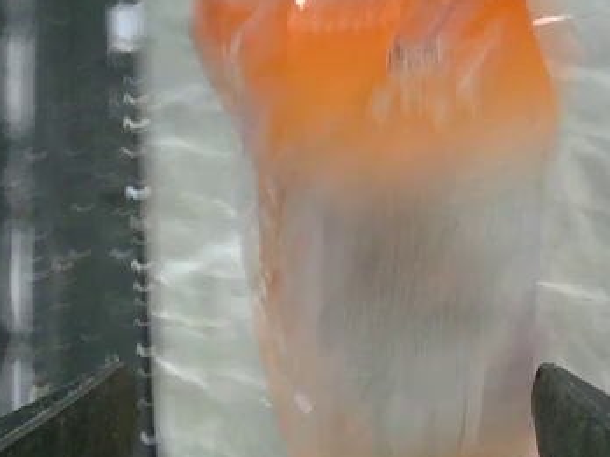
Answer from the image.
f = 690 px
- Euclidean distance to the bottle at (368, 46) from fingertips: 7 centimeters.
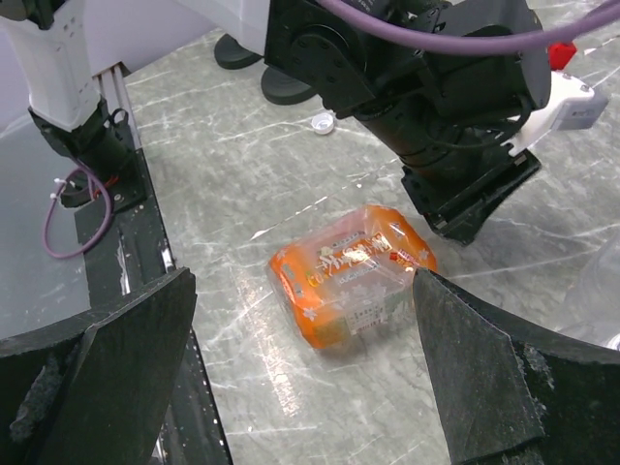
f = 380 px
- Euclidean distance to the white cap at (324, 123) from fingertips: 43 centimeters.
